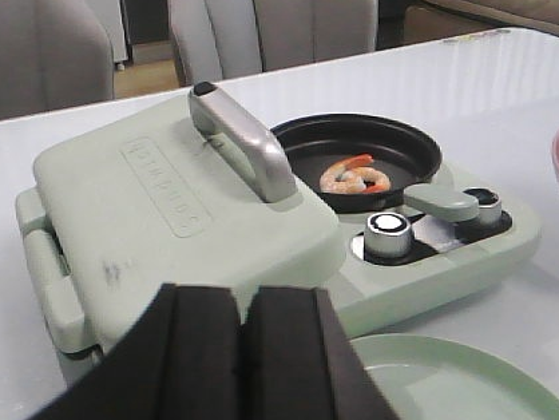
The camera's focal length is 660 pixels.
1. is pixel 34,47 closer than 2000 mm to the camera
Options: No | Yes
Yes
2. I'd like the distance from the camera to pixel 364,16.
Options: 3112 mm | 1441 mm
1441 mm
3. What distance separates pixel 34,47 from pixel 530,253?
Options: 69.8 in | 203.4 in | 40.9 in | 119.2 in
40.9 in
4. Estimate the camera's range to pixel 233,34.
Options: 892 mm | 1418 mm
1418 mm
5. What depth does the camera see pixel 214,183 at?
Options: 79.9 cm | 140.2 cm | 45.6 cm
45.6 cm
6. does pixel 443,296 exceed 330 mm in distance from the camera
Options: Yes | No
Yes
